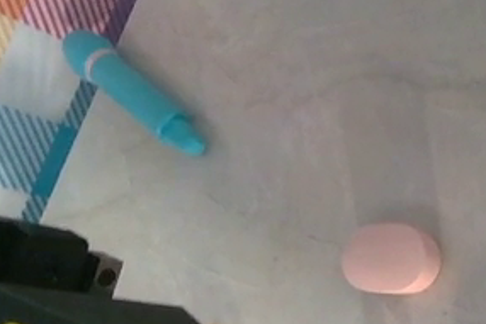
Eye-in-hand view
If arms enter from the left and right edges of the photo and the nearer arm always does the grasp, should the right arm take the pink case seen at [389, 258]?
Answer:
yes
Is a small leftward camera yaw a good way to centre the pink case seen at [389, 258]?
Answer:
no
